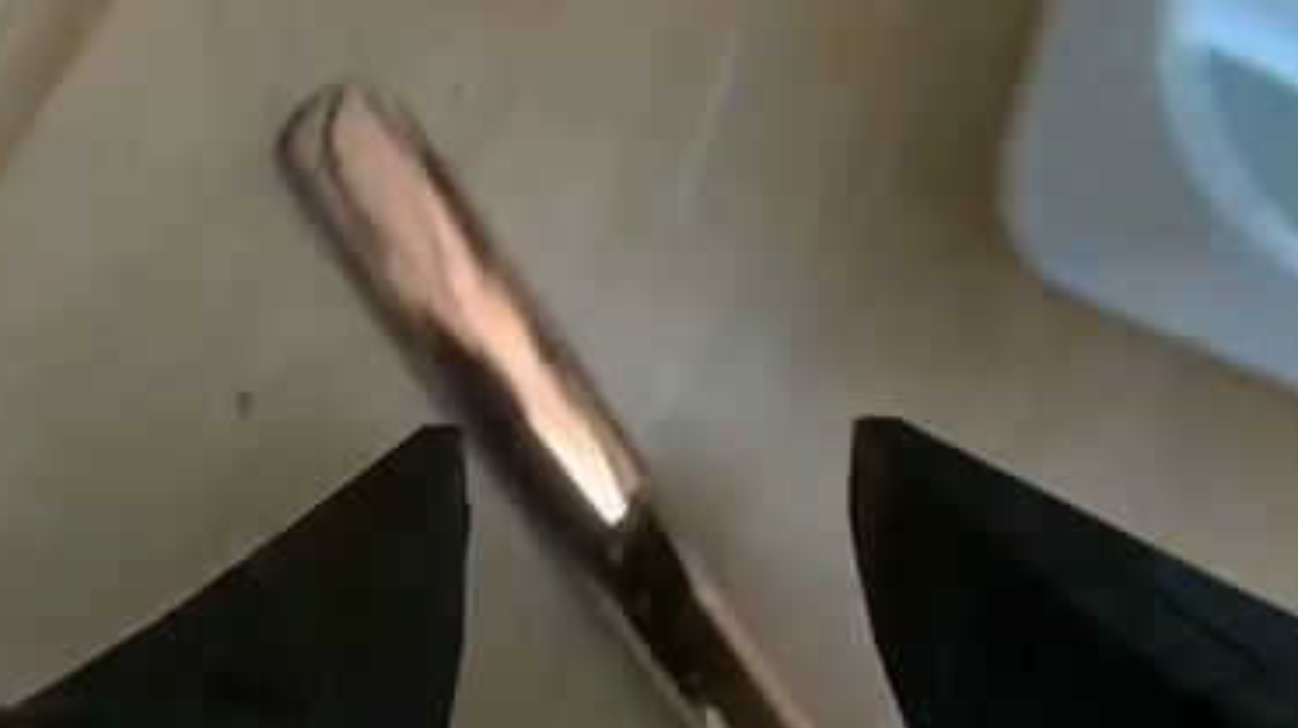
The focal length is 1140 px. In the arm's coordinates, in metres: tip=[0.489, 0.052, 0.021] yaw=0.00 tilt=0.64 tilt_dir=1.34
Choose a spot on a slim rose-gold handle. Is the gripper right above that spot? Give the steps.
Slim rose-gold handle: pixel (467, 351)
Going straight down, the gripper lands at: (604, 484)
Offset right in the image: about -0.016 m
Offset up in the image: about 0.015 m
Image right, in the arm's axes = (cos(yaw), sin(yaw)) = (cos(0.00), sin(0.00)) = (1.000, 0.000)
Image up, in the arm's axes = (-sin(yaw), cos(yaw)) = (0.000, 1.000)
Move = offset right * image right + offset up * image up = -0.016 * (1.000, 0.000) + 0.015 * (0.000, 1.000) = (-0.016, 0.015) m
Target = tip + move = (0.489, 0.052) + (-0.016, 0.015) = (0.473, 0.067) m
Length of the move = sqrt((-0.016)^2 + 0.015^2) = 0.022 m
Lined up (within 0.02 m)? 0.022 >= 0.02, so no
